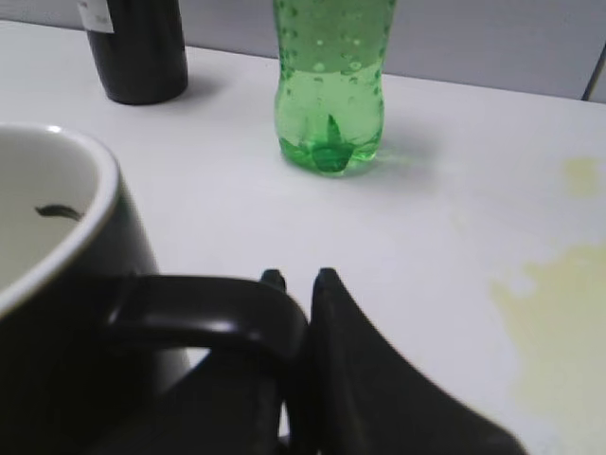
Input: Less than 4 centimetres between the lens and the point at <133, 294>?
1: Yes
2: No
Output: 2: No
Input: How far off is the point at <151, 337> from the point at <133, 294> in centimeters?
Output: 0.9 centimetres
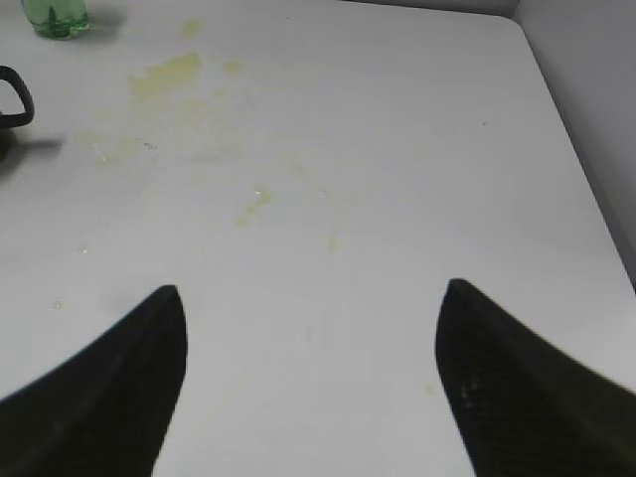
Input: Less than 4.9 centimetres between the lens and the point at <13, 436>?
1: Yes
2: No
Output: 2: No
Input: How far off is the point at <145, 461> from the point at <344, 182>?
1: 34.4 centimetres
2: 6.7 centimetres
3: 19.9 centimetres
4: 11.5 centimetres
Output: 1: 34.4 centimetres
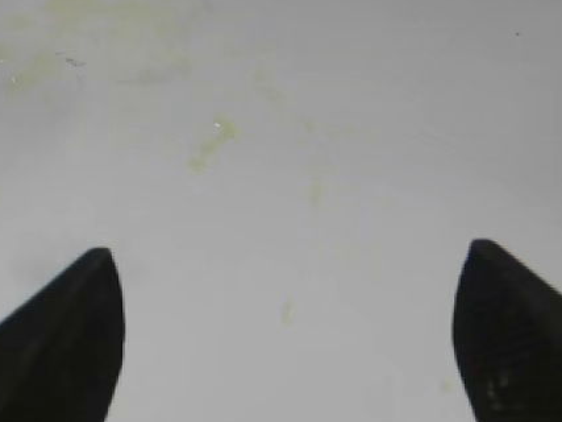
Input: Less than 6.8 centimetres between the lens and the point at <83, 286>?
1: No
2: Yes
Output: 1: No
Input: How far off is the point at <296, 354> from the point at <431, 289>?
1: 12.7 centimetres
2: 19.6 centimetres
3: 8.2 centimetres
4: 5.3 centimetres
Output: 3: 8.2 centimetres
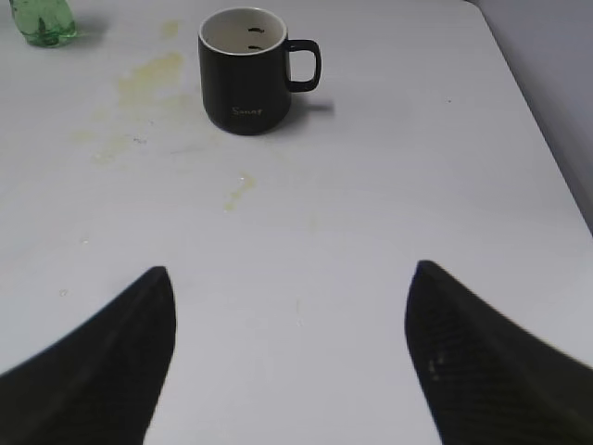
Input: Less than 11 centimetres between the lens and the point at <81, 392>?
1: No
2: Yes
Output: 2: Yes
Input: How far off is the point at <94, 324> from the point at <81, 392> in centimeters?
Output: 2.1 centimetres
